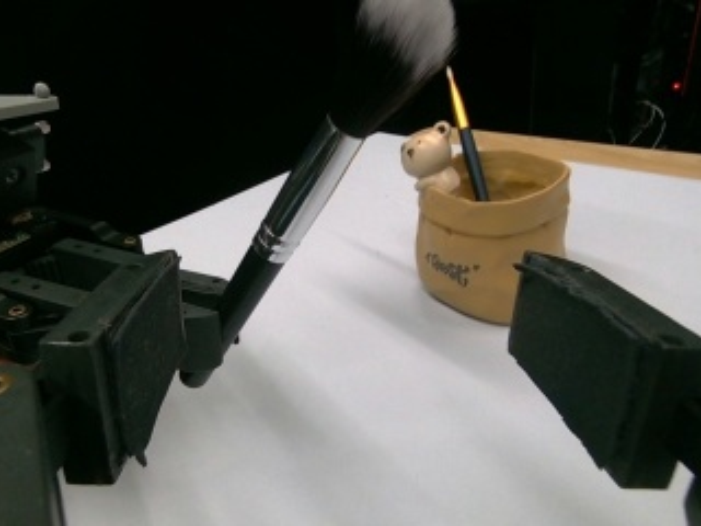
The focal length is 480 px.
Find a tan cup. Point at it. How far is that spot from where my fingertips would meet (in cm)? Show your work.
Where the fingertips would meet: pixel (343, 290), depth: about 11.2 cm
Tan cup: pixel (476, 235), depth: about 24.2 cm
Ahead = object depth - fingertip depth = 24.2 - 11.2 = 13.0 cm
Right of the fingertips: about 7.8 cm
Down from the fingertips: about -2.0 cm
Total distance = sqrt(ahead^2 + right^2 + down^2) = sqrt(13.0^2 + 7.8^2 + (-2.0)^2) = 15.3 cm
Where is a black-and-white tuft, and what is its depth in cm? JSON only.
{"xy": [397, 42], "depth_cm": 9.9}
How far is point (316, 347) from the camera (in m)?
0.28
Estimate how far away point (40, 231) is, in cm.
19.7
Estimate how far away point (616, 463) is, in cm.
6.9
